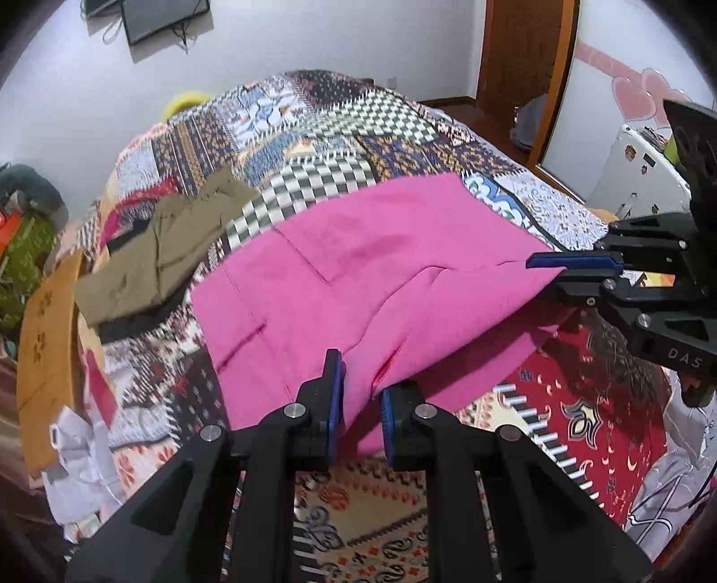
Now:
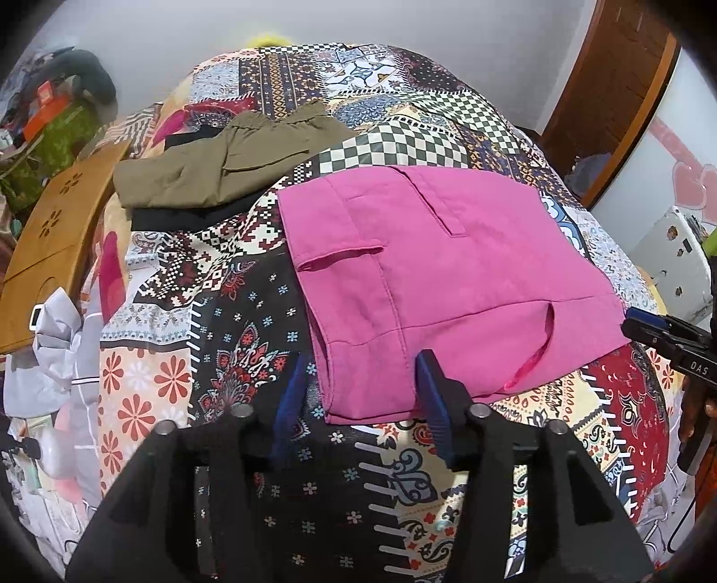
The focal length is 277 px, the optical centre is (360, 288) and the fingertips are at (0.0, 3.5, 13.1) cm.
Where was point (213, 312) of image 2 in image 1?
[176, 409]
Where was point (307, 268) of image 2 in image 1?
[222, 368]
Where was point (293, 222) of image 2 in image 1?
[205, 323]
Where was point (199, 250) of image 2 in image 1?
[160, 347]
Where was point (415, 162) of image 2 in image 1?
[315, 202]
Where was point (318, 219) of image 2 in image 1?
[221, 313]
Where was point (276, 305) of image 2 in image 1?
[210, 398]
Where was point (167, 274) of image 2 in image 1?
[142, 378]
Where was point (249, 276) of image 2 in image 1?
[190, 374]
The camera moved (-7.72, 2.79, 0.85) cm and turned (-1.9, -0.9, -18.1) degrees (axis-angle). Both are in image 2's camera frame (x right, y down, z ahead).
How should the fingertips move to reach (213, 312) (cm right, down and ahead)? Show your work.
Match in image 1: (176, 409)
Lens distortion: too large to triangulate
Depth: about 18.9 cm
Right of the camera: about -11.2 cm
Down from the camera: about 1.8 cm
Offset = (right, down, depth) - fingertips = (-11.2, 1.8, 18.9) - (0.0, 3.5, 13.1) = (-11.2, -1.7, 5.8) cm
Would closing now pinch that exact spot? no
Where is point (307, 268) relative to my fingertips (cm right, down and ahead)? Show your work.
Match in image 1: (222, 368)
Lens distortion: too large to triangulate
Depth: about 15.5 cm
Right of the camera = (x - centre x) * depth / focal length = (307 - 360) * 15.5 / 277 = -3.0 cm
Down from the camera = (y - centre y) * depth / focal length = (268 - 288) * 15.5 / 277 = -1.1 cm
Offset = (right, down, depth) - fingertips = (-3.0, -1.1, 15.5) - (0.0, 3.5, 13.1) = (-3.0, -4.6, 2.4) cm
Would closing now pinch that exact spot? no
